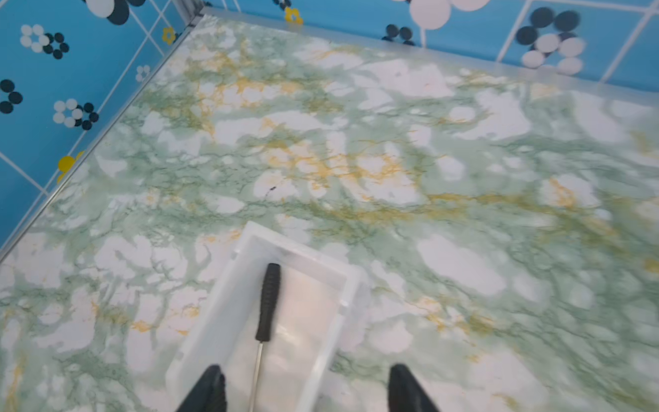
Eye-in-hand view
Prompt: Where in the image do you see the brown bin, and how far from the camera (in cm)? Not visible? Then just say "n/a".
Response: n/a

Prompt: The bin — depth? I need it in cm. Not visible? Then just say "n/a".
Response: 26.8

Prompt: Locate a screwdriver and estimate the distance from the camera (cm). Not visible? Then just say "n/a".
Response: (269, 295), 35.1 centimetres

